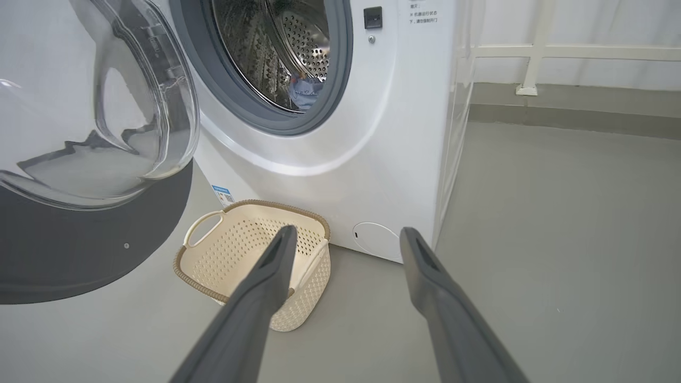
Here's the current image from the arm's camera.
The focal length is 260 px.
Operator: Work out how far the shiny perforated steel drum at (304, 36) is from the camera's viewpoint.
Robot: 57.3 cm
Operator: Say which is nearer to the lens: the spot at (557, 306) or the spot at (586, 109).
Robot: the spot at (557, 306)
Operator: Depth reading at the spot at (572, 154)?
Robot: 75.4 cm
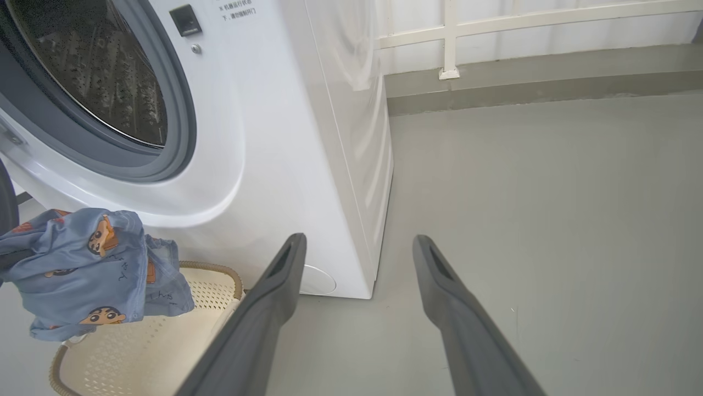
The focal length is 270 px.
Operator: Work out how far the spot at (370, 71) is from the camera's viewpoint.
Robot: 44.3 cm
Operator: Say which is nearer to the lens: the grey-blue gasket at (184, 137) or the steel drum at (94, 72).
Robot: the grey-blue gasket
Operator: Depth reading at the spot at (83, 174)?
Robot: 39.6 cm
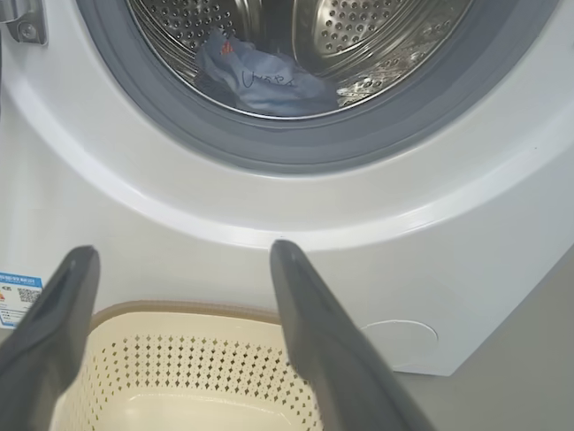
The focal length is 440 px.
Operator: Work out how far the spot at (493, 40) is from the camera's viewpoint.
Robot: 32.2 cm
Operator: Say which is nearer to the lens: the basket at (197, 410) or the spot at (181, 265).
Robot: the spot at (181, 265)
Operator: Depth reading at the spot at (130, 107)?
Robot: 31.7 cm
